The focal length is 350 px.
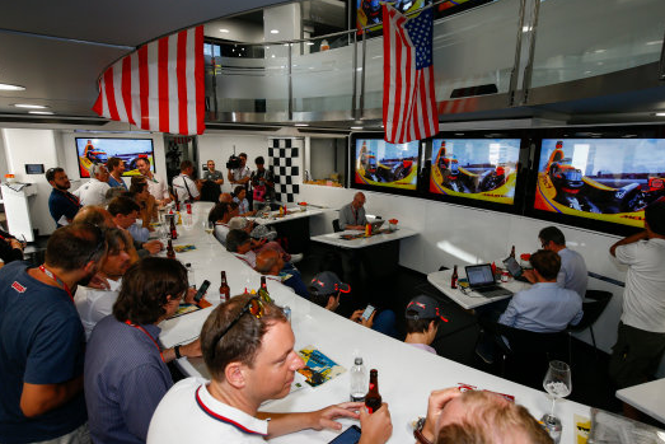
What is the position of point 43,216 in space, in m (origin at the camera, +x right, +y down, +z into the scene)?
(-6.72, -0.11, 8.40)

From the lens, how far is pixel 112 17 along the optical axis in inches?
50.0

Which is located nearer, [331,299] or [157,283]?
[157,283]

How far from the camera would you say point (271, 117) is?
19.6ft

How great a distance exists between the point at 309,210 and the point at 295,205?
1.43 metres

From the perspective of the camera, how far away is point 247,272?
145 inches

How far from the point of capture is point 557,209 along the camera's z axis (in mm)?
4393

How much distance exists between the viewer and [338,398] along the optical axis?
175cm

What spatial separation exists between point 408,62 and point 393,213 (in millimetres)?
3500

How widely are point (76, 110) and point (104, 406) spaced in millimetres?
4433

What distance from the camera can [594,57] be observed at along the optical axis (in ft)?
12.1

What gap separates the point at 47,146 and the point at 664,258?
11395 mm

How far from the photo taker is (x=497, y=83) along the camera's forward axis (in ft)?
15.0

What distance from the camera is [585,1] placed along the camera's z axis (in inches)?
149

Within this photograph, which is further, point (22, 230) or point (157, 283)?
point (22, 230)

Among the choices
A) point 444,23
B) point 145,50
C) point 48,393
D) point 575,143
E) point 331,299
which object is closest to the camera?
point 48,393

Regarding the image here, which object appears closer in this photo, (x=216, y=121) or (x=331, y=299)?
(x=331, y=299)

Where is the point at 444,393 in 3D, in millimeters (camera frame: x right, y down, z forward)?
(391, 596, 1171)

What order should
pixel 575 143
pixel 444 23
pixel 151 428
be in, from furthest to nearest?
pixel 444 23 > pixel 575 143 > pixel 151 428

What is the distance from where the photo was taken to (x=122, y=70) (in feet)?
8.38

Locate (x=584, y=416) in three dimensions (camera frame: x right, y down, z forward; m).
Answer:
(1.23, 0.95, 1.62)

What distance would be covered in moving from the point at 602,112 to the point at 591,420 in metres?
4.63

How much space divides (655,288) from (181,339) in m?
3.68
